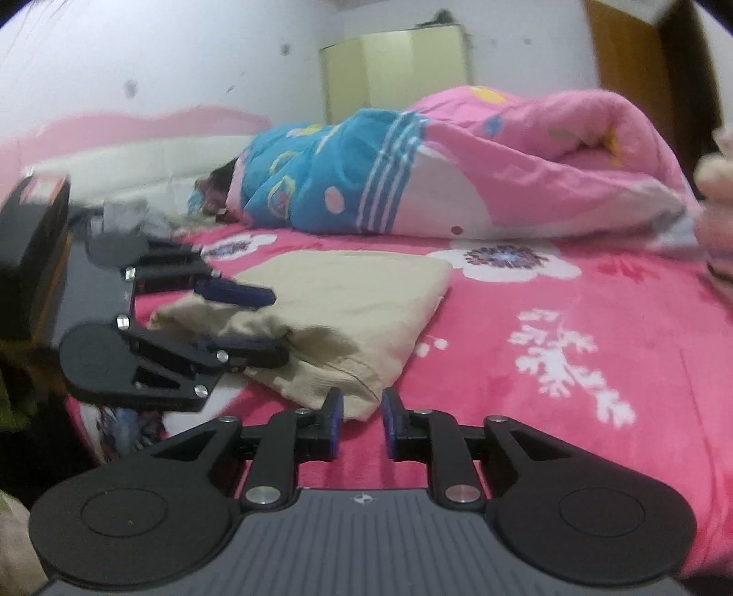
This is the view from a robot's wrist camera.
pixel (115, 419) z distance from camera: 231 mm
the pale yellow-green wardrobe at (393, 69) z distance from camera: 2122 mm
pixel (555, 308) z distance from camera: 313 mm
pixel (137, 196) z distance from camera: 1102 mm
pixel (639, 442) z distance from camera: 138 mm
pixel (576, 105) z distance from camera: 491 mm
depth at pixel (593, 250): 511 mm
